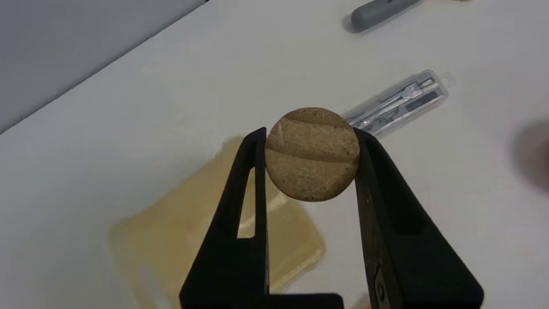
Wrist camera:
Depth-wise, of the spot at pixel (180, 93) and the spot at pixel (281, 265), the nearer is the spot at pixel (281, 265).
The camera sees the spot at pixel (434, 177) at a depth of 0.315 meters.
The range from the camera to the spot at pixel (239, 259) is 0.076 meters.
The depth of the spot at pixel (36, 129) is 0.378 meters.
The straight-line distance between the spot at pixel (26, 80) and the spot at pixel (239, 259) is 0.383 meters.
